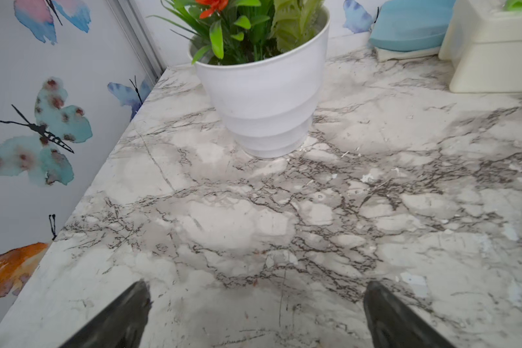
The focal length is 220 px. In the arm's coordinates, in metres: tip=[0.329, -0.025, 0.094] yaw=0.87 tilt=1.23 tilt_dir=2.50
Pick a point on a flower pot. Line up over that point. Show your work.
Flower pot: at (262, 94)
Where the gripper would land: (273, 328)
Gap right in the image ≈ 0.011 m (measured in the arm's xy plane; from this camera angle, the point appears left of the landing spot)
Gap up in the image ≈ 0.132 m
Image right, in the arm's axes = (cos(yaw), sin(yaw)) = (cos(0.87), sin(0.87)) = (0.645, 0.764)
Image up, in the arm's axes = (-sin(yaw), cos(yaw)) = (-0.764, 0.645)
Move = gap right · image right + gap up · image up = 0.011 · (0.645, 0.764) + 0.132 · (-0.764, 0.645) = (-0.094, 0.094) m
New position = tip + move = (0.329, -0.025) + (-0.094, 0.094) = (0.235, 0.069) m
Distance to move = √((-0.094)² + 0.094²) = 0.133 m
Already lined up (within 0.02 m)? 0.133 ≥ 0.02, so no
